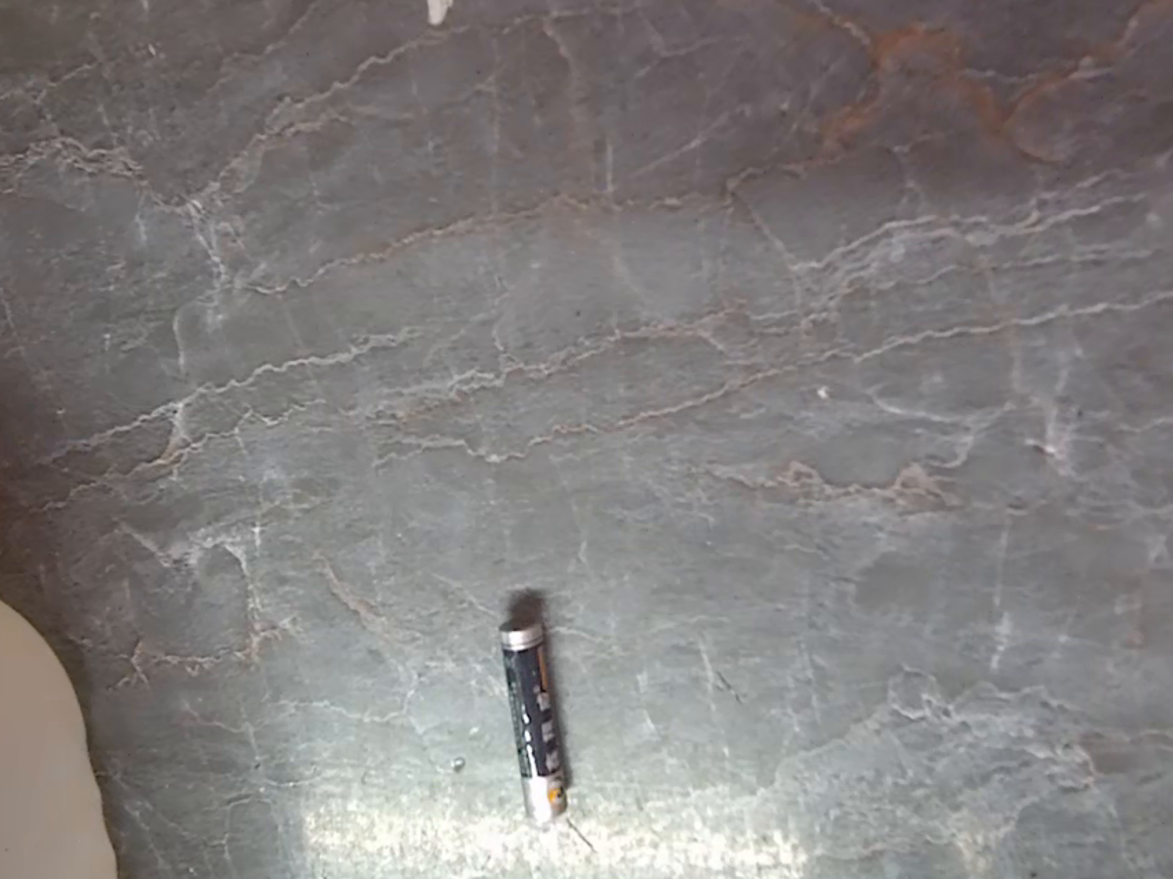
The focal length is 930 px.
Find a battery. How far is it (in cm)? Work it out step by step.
Pixel: (524, 637)
Edges: (519, 622), (551, 822)
Span in pixels = √((551 - 519)² + (822 - 622)²) = 203 px
True span ≈ 4.4 cm
Distance = focal length · true span / span in pixels = 930 · 4.4 / 203 = 20.2 cm
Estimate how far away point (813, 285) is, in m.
0.195
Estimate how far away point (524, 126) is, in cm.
19.9
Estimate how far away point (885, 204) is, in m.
0.191
